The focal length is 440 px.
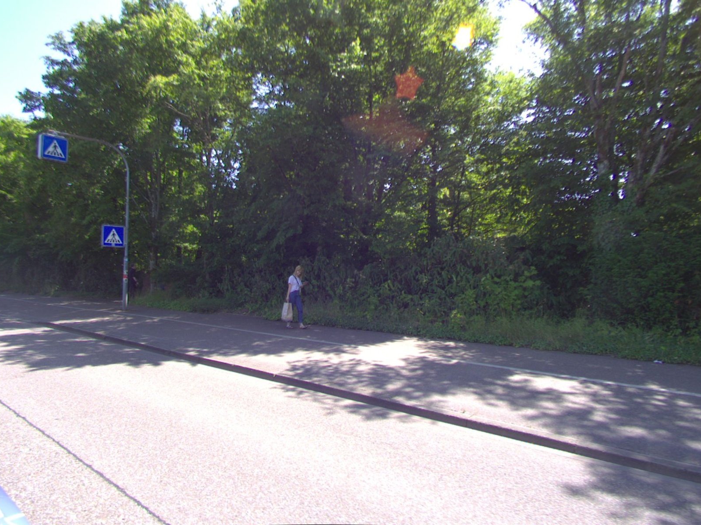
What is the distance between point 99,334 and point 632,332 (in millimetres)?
11699

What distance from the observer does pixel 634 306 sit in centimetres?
871

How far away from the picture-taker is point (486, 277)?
10.3 metres

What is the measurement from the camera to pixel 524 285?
9578mm

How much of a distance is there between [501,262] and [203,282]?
39.3 feet

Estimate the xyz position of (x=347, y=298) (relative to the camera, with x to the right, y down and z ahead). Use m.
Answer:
(-0.10, 1.00, 12.41)

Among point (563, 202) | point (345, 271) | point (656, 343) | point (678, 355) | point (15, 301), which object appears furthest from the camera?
point (15, 301)

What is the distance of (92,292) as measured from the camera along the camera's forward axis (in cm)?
2384

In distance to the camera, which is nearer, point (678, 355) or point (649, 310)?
point (678, 355)

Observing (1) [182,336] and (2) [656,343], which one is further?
(1) [182,336]

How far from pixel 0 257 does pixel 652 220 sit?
114ft

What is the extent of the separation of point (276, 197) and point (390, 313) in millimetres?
5873

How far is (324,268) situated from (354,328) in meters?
3.06

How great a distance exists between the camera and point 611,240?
9630 mm

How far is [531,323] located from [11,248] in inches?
1192

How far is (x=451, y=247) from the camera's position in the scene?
11.4 m

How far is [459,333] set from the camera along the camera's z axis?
9470 mm

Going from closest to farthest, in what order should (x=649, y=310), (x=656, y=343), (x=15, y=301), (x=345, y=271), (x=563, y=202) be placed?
(x=656, y=343), (x=649, y=310), (x=563, y=202), (x=345, y=271), (x=15, y=301)

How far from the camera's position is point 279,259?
1484 cm

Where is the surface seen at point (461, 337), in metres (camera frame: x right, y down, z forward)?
(2.32, 1.52, 9.30)

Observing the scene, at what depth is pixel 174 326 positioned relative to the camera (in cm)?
1232

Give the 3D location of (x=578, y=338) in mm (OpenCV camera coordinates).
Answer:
(4108, 1342, 8167)

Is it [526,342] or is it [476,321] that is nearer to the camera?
[526,342]
